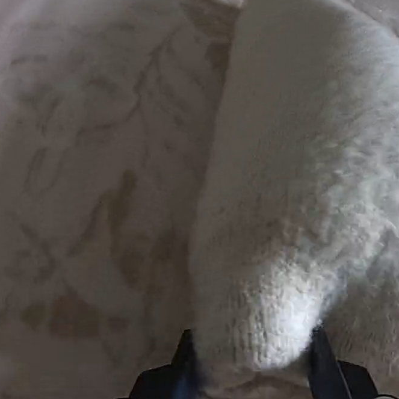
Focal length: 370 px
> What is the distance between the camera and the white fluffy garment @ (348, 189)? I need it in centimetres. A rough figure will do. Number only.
11
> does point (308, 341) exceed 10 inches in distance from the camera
Nope.
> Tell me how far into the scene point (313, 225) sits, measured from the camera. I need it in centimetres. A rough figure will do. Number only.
10
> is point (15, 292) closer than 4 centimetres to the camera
Nope.
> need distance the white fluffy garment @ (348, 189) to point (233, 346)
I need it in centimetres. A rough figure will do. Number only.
6
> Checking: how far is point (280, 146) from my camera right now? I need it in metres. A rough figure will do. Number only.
0.12
